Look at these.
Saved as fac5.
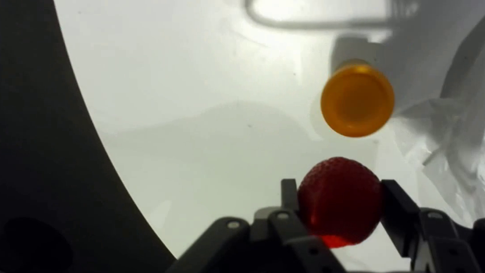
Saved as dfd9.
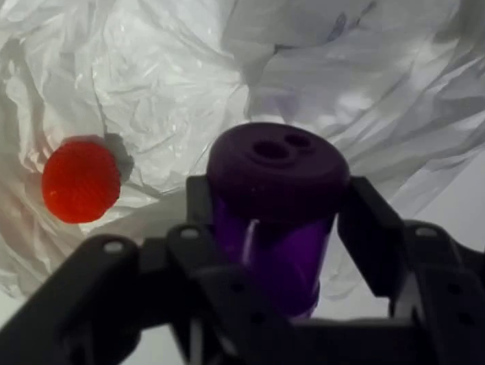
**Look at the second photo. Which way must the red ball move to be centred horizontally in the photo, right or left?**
right

